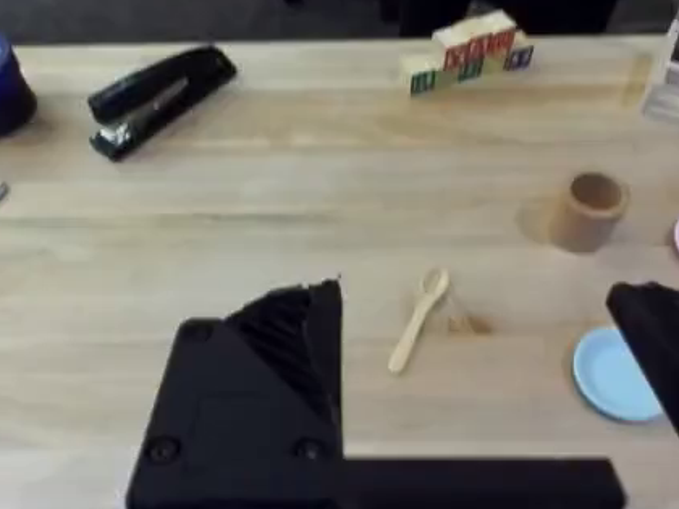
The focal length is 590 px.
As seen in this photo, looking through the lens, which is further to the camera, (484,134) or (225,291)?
(484,134)

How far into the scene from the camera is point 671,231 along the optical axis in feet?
1.829

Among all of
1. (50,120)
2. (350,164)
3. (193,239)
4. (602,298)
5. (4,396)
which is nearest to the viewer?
(4,396)

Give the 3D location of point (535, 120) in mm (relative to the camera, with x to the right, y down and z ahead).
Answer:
(216, -147, 644)

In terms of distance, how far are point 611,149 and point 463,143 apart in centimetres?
15.5

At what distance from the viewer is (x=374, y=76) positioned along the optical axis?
0.689 metres

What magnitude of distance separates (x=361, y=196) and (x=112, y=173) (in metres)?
0.259

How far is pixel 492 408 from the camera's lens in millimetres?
466

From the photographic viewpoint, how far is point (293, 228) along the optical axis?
1.861 feet

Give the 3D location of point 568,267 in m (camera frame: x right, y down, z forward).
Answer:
(0.209, 0.012, 0.537)

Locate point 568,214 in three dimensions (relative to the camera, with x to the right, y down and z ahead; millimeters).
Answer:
(201, -36, 516)

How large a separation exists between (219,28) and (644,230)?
1963 millimetres

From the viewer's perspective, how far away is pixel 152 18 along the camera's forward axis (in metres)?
2.226

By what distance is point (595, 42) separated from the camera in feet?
2.354

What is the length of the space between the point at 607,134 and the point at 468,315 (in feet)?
0.915

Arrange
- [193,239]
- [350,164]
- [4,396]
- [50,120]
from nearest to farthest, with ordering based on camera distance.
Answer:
[4,396] → [193,239] → [350,164] → [50,120]

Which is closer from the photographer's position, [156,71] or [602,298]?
[602,298]

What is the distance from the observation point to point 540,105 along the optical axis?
0.658m

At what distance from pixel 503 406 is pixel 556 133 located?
1.045 feet

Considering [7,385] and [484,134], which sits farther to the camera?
[484,134]

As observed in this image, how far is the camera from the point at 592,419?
460 mm

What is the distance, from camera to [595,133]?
0.632 metres

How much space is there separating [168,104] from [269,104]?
10.9cm
